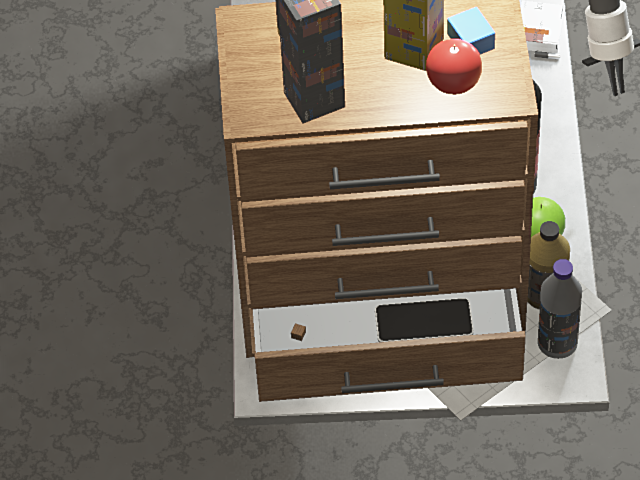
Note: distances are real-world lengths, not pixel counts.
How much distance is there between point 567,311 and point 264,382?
485 mm

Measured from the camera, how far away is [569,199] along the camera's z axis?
4.229 metres

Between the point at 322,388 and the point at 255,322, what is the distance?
0.487 feet

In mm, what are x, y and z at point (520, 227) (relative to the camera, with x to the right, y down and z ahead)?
(302, -19, 3812)

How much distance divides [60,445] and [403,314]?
46.98 inches

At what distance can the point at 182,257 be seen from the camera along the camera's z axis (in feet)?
17.377

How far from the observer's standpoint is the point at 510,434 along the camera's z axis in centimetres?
501.1

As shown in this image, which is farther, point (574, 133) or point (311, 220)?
point (574, 133)

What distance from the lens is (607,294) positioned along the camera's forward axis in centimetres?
520.5

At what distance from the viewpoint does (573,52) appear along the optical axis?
559.5 cm

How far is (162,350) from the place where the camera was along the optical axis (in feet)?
16.924

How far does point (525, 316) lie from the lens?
4.023 metres

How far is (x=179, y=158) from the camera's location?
214.73 inches

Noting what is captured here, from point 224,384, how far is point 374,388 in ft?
3.981

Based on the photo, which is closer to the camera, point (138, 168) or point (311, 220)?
point (311, 220)

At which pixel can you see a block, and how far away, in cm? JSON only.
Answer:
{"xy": [472, 30], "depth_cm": 366.5}

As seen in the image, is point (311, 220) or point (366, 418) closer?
point (311, 220)

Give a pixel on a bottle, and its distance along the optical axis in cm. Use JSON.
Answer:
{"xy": [559, 312], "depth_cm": 393.5}

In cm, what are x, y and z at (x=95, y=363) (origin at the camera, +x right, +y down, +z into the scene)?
(-45.7, 25.1, 514.5)
